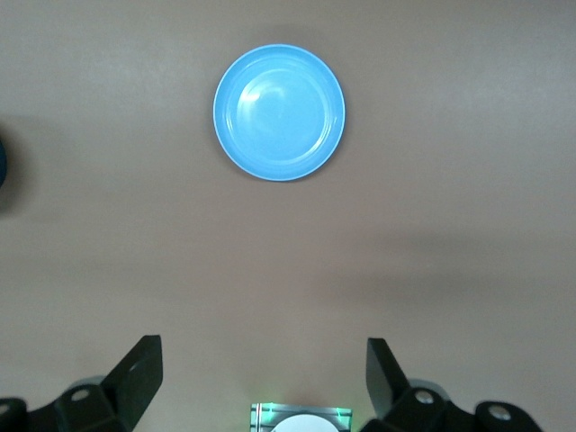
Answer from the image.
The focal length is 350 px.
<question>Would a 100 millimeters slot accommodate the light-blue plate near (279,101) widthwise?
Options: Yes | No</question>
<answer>No</answer>
